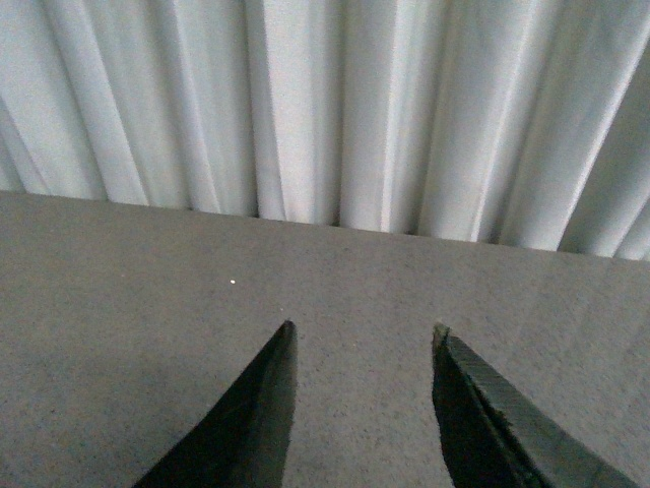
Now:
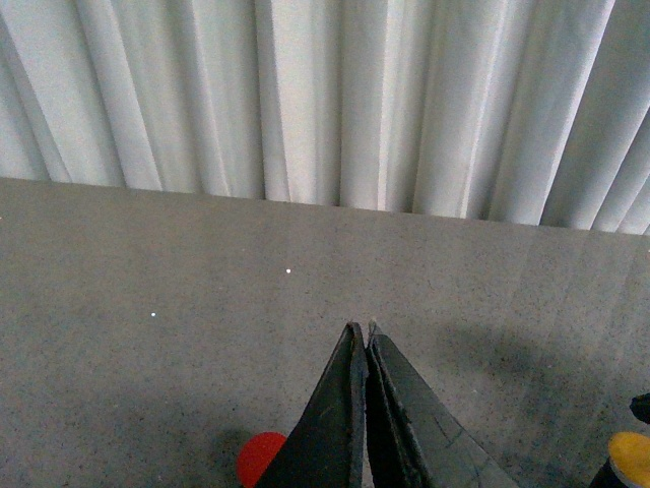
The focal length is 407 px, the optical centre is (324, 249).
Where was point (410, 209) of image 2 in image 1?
[416, 233]
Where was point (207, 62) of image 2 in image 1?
[193, 69]
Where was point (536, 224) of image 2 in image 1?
[554, 250]
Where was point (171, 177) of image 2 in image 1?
[156, 192]
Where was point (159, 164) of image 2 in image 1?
[144, 177]
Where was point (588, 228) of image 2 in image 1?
[610, 256]
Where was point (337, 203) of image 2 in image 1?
[337, 225]
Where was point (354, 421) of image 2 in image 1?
on the gripper
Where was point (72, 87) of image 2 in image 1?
[46, 94]
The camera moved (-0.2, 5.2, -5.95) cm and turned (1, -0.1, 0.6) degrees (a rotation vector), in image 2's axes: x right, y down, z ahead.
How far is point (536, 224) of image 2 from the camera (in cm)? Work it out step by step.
Same point in image 1: (554, 250)
Lens distortion: small
With the camera's turn undone = (554, 250) rotated by (-1, 0.1, -0.6) degrees = (555, 255)
Shift in y = 255 − 224 = 31 px
Pixels from centre = 255 − 249 = 6 px
Depth = (focal length × move down − pixels from centre × move ahead) ÷ shift = (407 × 5.2 − 6 × (-5.95)) ÷ 31 = (2116.4 − (-35.7)) ÷ 31 = 2152.1 ÷ 31 = 69.4 cm
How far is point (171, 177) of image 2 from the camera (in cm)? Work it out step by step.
Same point in image 1: (156, 192)
Lens distortion: small
With the camera's turn undone = (156, 192) rotated by (-1, 0.1, -0.6) degrees = (157, 201)
Shift in y = 201 − 177 = 24 px
Pixels from centre = 201 − 249 = -48 px
Depth = (focal length × move down − pixels from centre × move ahead) ÷ shift = (407 × 5.2 − (-48) × (-5.95)) ÷ 24 = (2116.4 − 285.6) ÷ 24 = 1830.8 ÷ 24 = 76.3 cm
